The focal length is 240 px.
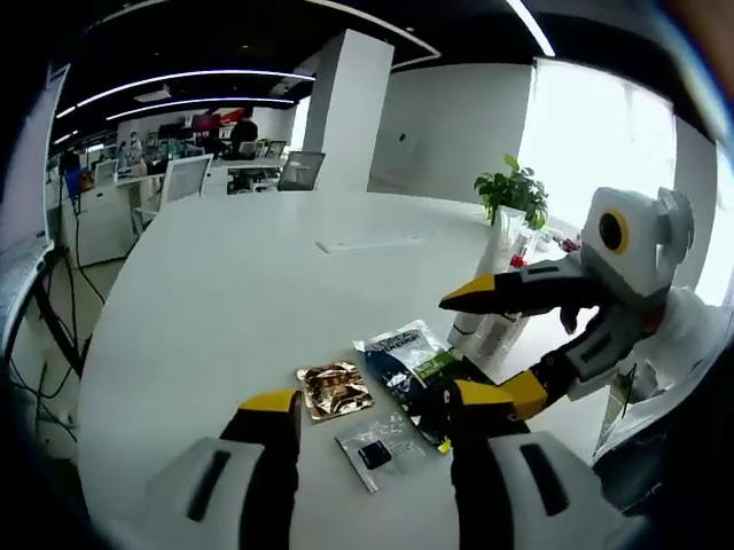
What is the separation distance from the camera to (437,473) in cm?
14.8

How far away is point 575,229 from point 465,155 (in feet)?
4.94

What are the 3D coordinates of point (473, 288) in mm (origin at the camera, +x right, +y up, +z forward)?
(78, -10, 176)

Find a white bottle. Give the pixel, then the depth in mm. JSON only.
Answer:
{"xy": [489, 328], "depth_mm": 248}

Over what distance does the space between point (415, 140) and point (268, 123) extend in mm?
4058

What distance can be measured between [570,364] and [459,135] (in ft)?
10.02

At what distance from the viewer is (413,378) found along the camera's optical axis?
238 millimetres

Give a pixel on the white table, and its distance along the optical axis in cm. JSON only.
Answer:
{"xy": [231, 285], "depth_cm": 32.7}

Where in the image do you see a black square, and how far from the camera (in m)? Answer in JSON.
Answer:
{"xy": [375, 455], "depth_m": 0.160}

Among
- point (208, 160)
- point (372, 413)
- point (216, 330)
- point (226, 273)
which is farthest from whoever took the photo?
point (208, 160)

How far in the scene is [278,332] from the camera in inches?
10.55

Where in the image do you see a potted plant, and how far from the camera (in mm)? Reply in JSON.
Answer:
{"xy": [512, 189], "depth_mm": 869}

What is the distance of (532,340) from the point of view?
1.067ft

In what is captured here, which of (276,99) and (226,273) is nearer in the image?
(226,273)

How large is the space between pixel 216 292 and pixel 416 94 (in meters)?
3.67

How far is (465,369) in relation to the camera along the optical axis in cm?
25.8

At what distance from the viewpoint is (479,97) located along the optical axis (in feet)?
6.84

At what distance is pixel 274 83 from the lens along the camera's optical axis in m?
3.97

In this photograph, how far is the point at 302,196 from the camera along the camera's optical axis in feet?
2.90

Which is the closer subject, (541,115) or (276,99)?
(541,115)

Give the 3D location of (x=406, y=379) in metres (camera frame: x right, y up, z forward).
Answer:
(0.037, -0.110, 0.236)

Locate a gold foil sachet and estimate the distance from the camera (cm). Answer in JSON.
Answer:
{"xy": [334, 387], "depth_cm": 21.7}
